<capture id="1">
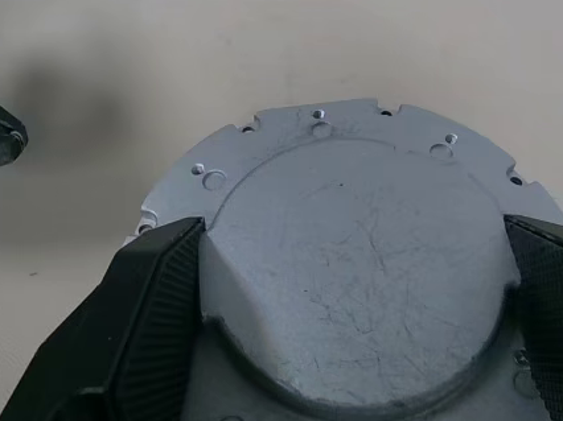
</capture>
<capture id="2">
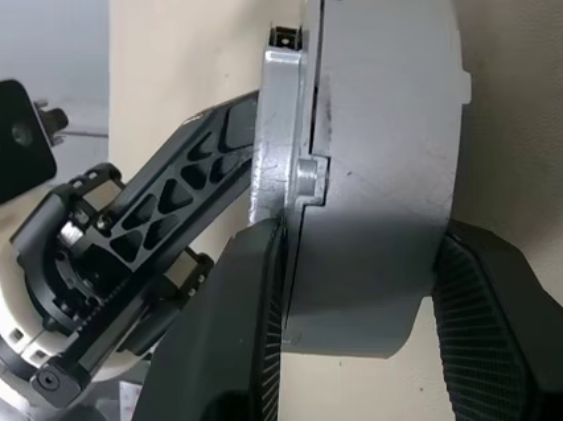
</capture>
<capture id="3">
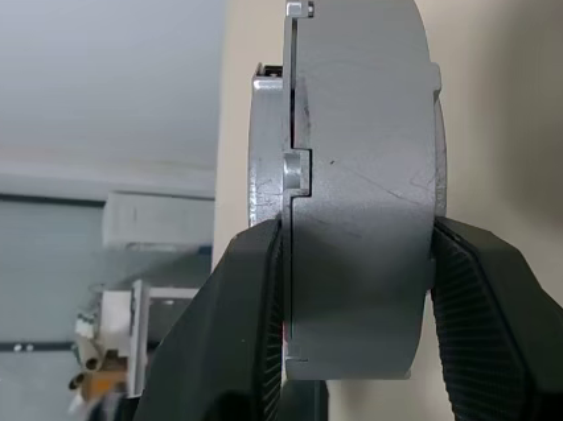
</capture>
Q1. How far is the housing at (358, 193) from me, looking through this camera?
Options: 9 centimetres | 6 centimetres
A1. 9 centimetres

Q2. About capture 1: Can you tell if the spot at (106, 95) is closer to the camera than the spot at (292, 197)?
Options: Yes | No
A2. No

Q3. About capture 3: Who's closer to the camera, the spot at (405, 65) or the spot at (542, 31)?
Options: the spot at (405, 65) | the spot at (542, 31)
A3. the spot at (405, 65)

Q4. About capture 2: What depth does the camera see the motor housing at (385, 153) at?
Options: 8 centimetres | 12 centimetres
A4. 8 centimetres

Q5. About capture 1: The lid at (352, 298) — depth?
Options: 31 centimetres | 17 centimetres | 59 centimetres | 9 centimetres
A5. 9 centimetres

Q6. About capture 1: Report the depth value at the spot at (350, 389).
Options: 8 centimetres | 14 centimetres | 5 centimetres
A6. 8 centimetres

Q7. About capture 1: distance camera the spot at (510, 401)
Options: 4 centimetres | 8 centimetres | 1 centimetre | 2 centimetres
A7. 8 centimetres

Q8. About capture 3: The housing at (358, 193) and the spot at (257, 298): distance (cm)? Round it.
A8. 3 centimetres

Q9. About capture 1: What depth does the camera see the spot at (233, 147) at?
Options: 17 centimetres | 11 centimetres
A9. 11 centimetres

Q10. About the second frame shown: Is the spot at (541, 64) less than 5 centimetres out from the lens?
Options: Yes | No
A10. No

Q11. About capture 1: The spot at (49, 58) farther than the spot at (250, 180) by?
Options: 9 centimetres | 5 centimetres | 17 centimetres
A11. 9 centimetres

